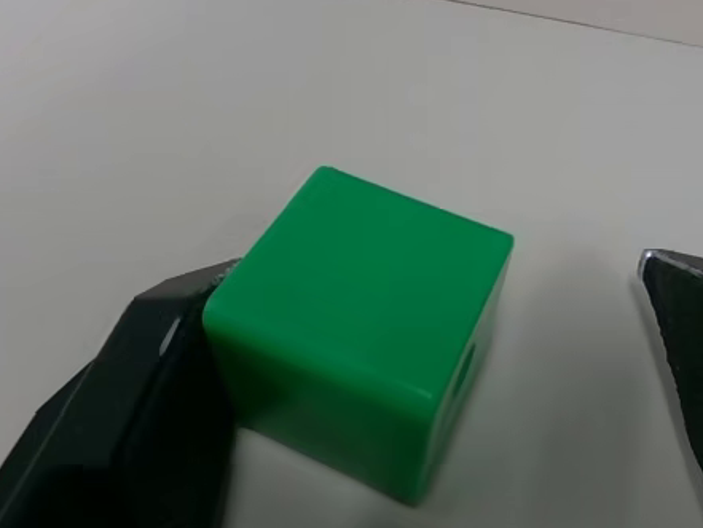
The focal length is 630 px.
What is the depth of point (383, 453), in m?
0.077
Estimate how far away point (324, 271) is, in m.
0.076
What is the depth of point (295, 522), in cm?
8.3
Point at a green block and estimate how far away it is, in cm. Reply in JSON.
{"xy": [348, 329], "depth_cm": 7.1}
